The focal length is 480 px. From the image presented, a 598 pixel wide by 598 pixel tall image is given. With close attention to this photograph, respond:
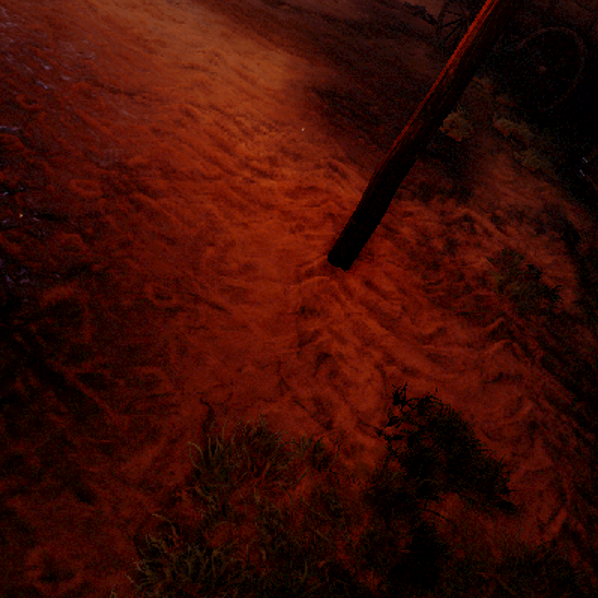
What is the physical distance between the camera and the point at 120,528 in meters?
1.85

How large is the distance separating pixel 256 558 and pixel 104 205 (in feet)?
7.17

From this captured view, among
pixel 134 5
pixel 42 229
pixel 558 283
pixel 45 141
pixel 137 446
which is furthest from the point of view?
pixel 134 5

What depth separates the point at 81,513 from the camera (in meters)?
1.81

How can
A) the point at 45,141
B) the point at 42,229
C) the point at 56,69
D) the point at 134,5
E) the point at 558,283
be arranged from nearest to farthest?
the point at 42,229 < the point at 45,141 < the point at 56,69 < the point at 558,283 < the point at 134,5

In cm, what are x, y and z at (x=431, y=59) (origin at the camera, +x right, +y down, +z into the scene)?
(207, -384, 787)

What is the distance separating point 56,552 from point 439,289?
9.72 ft

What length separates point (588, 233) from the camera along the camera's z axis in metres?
4.48

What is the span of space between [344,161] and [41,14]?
319 cm

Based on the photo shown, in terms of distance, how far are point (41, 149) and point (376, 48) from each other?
18.8 feet

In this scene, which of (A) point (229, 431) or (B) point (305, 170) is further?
(B) point (305, 170)

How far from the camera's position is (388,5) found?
9.30 meters

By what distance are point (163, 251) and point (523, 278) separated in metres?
3.05

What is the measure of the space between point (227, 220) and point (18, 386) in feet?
5.78

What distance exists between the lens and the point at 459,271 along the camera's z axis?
13.1ft

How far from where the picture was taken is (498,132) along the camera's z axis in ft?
21.7

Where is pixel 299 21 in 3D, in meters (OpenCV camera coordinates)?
(-0.02, -3.91, 6.68)

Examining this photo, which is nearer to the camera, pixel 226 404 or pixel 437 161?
pixel 226 404

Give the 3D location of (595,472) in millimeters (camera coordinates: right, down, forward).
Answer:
(1729, 1022, 3132)

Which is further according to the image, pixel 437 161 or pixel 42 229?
pixel 437 161

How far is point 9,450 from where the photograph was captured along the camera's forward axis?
1835mm

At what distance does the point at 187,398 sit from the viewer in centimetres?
232

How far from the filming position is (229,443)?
7.44 feet
